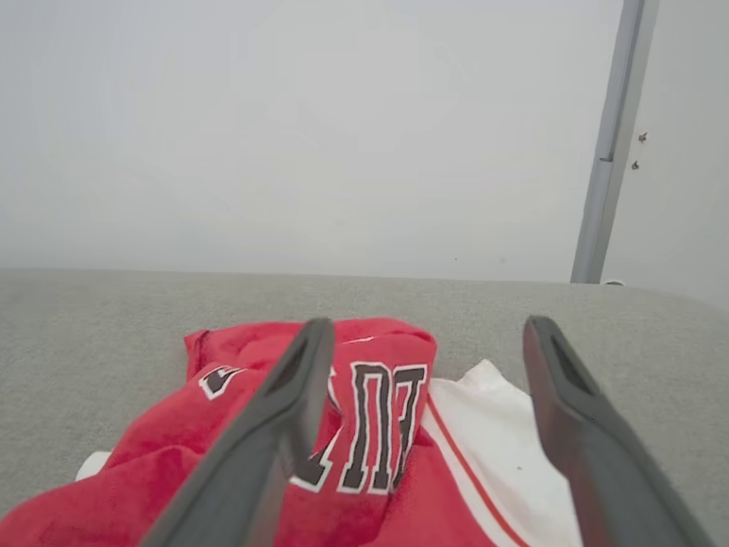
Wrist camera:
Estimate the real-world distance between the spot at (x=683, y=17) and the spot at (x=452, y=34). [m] 0.294 m
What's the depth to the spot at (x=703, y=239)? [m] 0.633 m from the camera.
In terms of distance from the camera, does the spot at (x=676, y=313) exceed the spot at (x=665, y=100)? no
